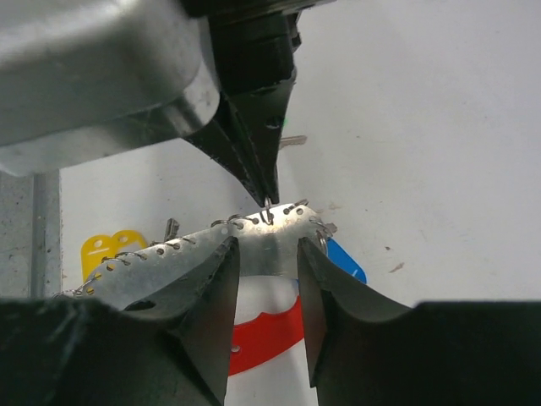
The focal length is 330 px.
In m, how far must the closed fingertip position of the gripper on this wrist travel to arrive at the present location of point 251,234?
0.053

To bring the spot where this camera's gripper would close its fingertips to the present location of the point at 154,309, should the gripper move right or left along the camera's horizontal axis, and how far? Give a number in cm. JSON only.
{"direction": "left", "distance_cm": 2.4}

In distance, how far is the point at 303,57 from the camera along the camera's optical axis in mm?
350

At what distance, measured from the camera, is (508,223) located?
0.288 metres

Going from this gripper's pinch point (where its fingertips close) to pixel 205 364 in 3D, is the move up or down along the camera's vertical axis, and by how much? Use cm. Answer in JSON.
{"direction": "down", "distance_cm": 1.8}

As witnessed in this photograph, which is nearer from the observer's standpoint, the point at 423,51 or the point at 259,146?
the point at 259,146

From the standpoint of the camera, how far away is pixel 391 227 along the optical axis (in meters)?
0.268

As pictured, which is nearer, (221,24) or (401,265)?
(221,24)

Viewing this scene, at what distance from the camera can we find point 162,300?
0.254 ft

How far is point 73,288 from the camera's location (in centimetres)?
21.0

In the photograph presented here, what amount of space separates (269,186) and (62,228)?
154 millimetres

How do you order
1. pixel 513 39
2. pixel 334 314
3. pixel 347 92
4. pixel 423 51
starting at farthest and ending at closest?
pixel 513 39 > pixel 423 51 > pixel 347 92 > pixel 334 314

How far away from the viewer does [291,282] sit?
23.4 cm

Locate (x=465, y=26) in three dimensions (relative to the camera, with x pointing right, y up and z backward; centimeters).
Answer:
(25.5, 23.6, -42.9)

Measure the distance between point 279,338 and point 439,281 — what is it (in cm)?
13.5

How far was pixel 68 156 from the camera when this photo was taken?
0.054m

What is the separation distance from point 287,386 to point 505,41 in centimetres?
49.5

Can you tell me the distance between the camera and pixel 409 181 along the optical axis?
294 mm

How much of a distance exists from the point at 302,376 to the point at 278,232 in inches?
3.66

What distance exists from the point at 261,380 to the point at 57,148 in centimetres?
19.3

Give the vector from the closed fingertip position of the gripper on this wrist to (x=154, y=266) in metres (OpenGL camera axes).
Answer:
(-0.067, -0.018, -0.043)

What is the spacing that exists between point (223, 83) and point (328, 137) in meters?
0.223

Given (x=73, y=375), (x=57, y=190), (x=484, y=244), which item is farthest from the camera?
(x=484, y=244)

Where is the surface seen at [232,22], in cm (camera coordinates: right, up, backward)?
(-1.0, 4.8, -8.5)

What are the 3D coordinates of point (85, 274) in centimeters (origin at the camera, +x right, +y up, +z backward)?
(-12.2, -4.5, -21.3)

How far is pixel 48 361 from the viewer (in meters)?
0.030

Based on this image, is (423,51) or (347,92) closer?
(347,92)
